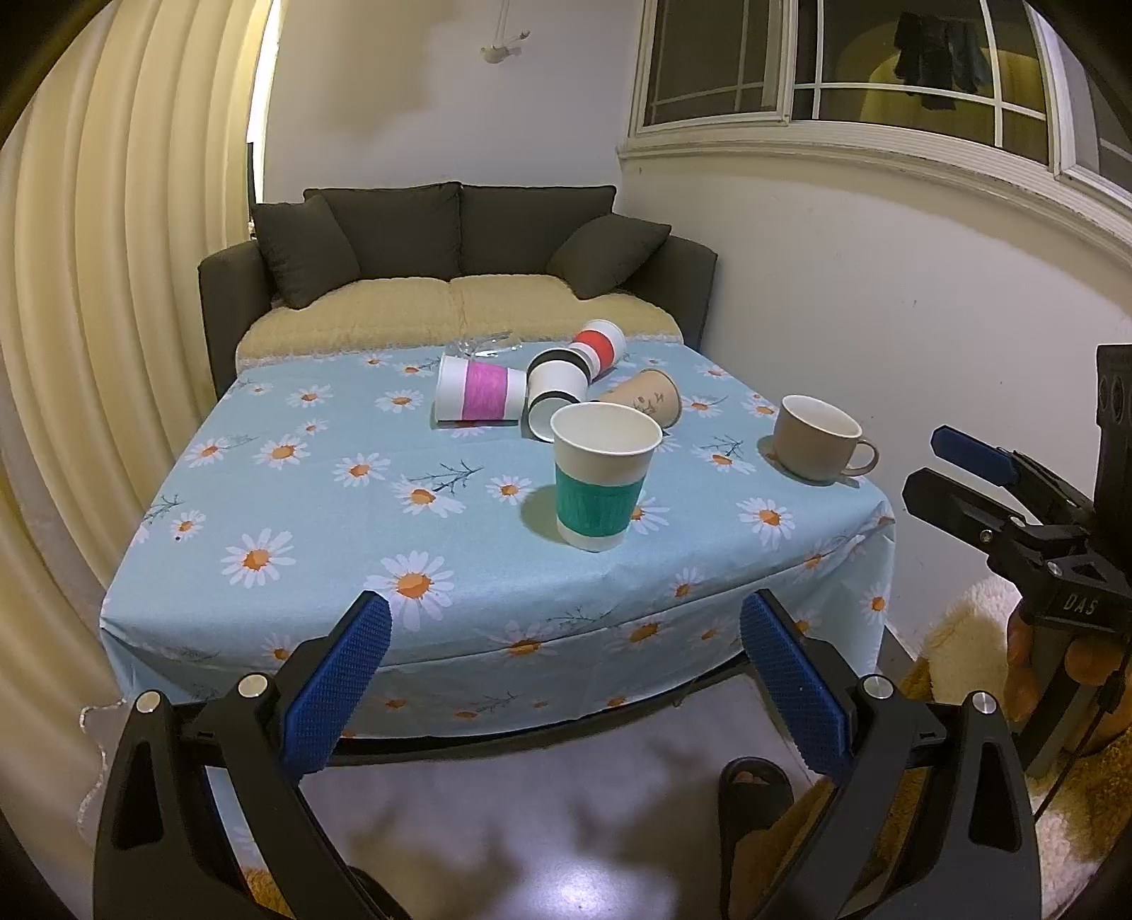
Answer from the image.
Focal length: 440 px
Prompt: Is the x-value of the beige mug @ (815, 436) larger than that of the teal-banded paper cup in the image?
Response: Yes

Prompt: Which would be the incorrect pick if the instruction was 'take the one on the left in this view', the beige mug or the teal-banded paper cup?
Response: The beige mug

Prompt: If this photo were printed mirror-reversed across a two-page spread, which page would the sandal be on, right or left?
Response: Left

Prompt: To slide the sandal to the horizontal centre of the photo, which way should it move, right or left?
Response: Left

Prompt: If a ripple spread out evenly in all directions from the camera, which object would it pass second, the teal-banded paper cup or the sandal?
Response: The sandal

